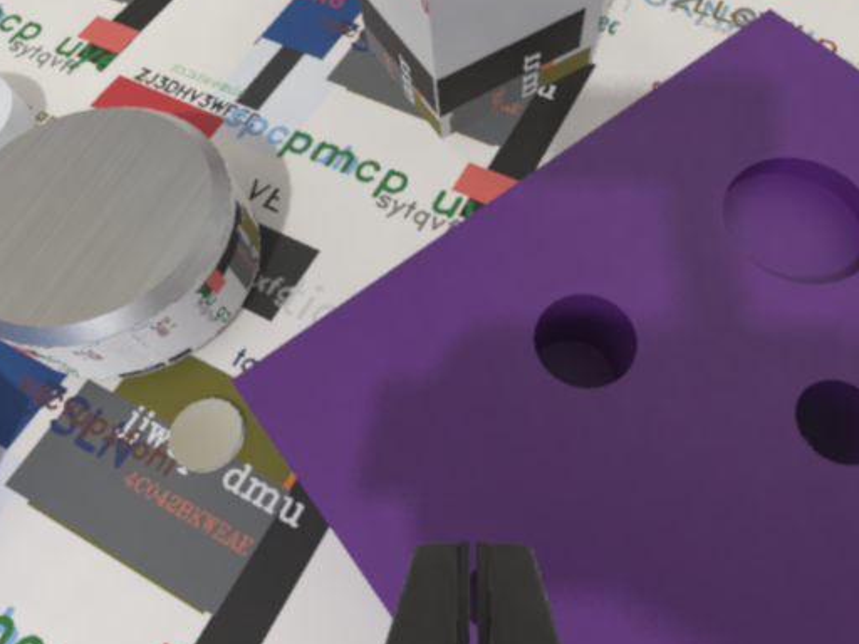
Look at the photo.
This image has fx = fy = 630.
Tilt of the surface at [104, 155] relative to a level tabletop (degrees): 0
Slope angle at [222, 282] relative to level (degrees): 90
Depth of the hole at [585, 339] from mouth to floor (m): 0.03
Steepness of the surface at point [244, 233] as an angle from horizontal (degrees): 90
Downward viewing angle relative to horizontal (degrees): 65
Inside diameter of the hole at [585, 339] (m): 0.03
